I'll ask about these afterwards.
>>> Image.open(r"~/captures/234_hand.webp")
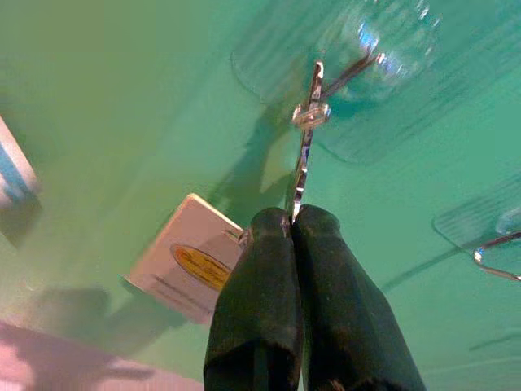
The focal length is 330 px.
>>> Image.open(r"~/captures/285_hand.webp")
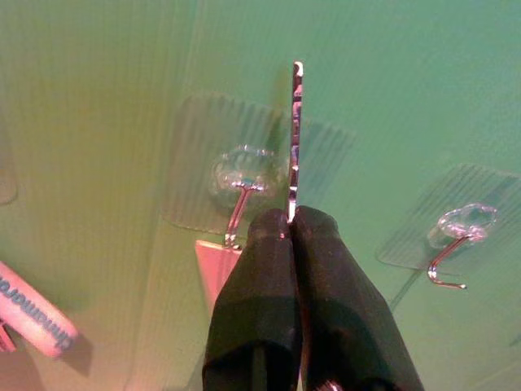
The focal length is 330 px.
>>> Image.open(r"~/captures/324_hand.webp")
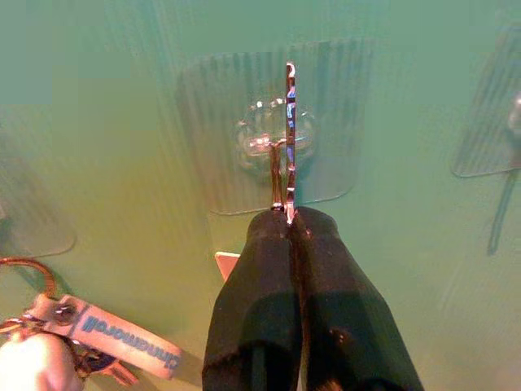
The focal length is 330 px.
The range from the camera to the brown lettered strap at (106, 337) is 5.5 inches.
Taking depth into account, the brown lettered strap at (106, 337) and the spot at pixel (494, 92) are 6.9 inches apart.
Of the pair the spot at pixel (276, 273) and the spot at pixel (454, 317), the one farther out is the spot at pixel (454, 317).
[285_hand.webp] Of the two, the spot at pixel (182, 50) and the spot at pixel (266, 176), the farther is the spot at pixel (266, 176).
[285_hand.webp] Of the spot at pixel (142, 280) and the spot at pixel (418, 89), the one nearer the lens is the spot at pixel (418, 89).
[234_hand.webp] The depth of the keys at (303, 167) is 4.0 inches.
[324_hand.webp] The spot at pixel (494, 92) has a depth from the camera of 4.3 inches.
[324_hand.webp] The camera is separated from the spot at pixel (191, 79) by 3.7 inches.
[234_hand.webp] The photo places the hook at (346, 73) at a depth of 3.4 inches.
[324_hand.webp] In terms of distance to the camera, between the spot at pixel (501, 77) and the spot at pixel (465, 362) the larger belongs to the spot at pixel (465, 362).
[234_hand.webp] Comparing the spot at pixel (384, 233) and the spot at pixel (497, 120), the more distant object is the spot at pixel (384, 233).
